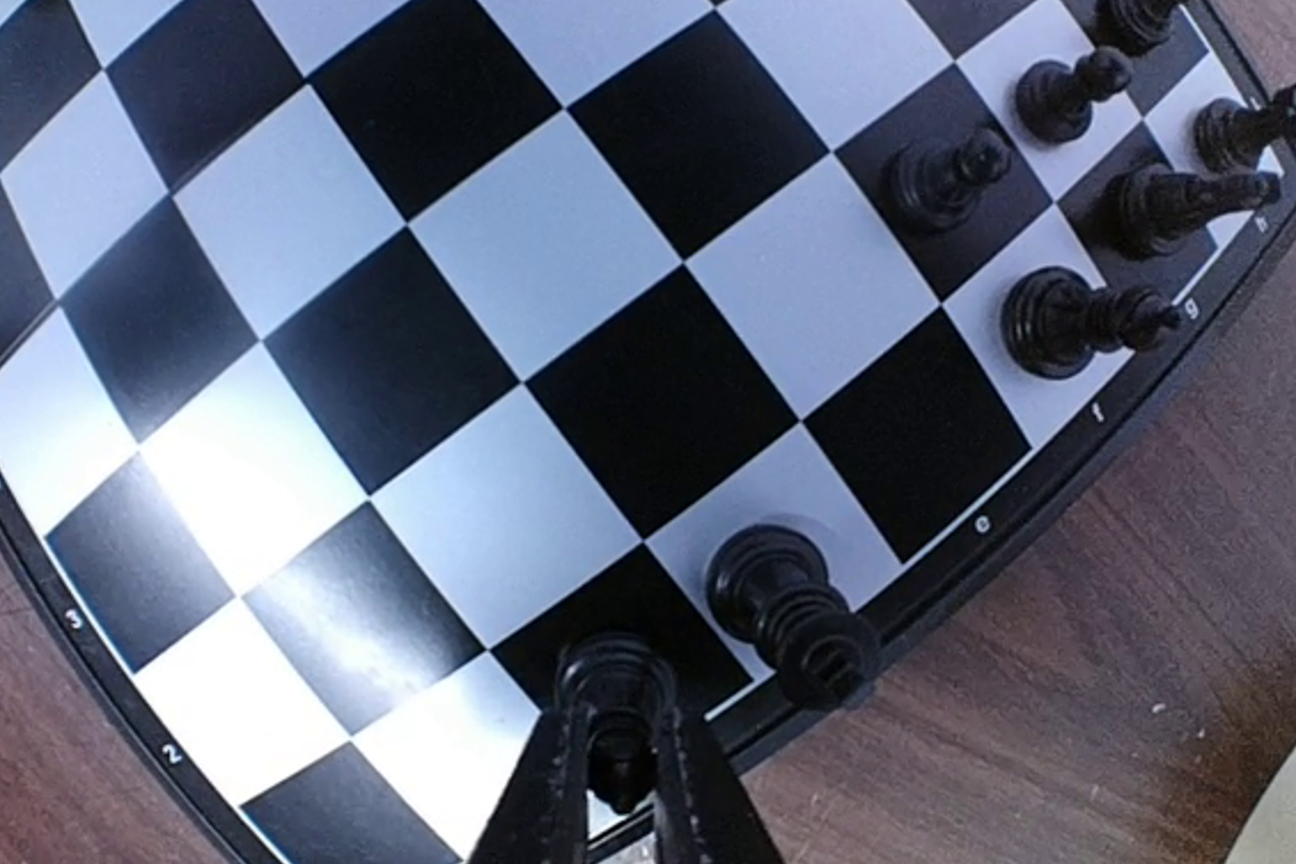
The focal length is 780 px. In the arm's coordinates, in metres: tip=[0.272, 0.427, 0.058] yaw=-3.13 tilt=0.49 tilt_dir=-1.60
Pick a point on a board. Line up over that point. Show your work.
Board: pixel (386, 250)
Going straight down, the gripper lands at: (622, 746)
Error right in the picture ~ -0.036 m
Error up in the picture ~ 0.069 m
Picture right, in the arm's axes = (cos(yaw), sin(yaw)) = (cos(-3.13), sin(-3.13)) = (-1.000, -0.012)
Picture up, in the arm's axes = (-sin(yaw), cos(yaw)) = (0.012, -1.000)
Move = error right * picture right + error up * picture up = -0.036 * (-1.000, -0.012) + 0.069 * (0.012, -1.000) = (0.037, -0.069) m
Goal = tip + move = (0.272, 0.427) + (0.037, -0.069) = (0.309, 0.358) m
Distance to move = sqrt(0.037**2 + (-0.069)**2) = 0.078 m
Lined up to begin with (within 0.02 m)? 0.078 >= 0.02, so no
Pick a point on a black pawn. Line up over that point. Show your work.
Black pawn: pixel (1054, 95)
Going straight down, the gripper lands at: (622, 746)
Error right in the picture ~ 0.078 m
Error up in the picture ~ 0.096 m
Picture right, in the arm's axes = (cos(yaw), sin(yaw)) = (cos(-3.13), sin(-3.13)) = (-1.000, -0.012)
Picture up, in the arm's axes = (-sin(yaw), cos(yaw)) = (0.012, -1.000)
Move = error right * picture right + error up * picture up = 0.078 * (-1.000, -0.012) + 0.096 * (0.012, -1.000) = (-0.077, -0.097) m
Goal = tip + move = (0.272, 0.427) + (-0.077, -0.097) = (0.195, 0.330) m
Distance to move = sqrt((-0.077)**2 + (-0.097)**2) = 0.124 m
Lined up to begin with (within 0.02 m)? 0.124 >= 0.02, so no
